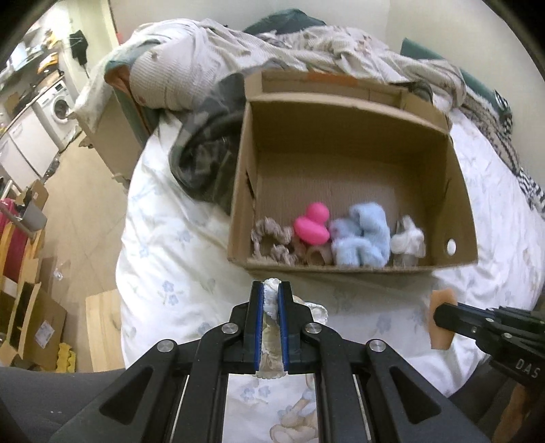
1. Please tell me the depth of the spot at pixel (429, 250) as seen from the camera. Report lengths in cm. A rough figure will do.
Approximately 25 cm.
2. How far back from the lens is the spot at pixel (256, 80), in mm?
The camera is 272 mm from the spot at pixel (256, 80).
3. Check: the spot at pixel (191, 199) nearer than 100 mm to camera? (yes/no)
no
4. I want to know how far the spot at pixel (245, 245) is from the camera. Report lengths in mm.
The camera is 228 mm from the spot at pixel (245, 245).
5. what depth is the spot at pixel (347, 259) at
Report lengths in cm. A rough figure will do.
21 cm.
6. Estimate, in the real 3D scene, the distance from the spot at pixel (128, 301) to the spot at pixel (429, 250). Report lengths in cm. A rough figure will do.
My estimate is 44 cm.
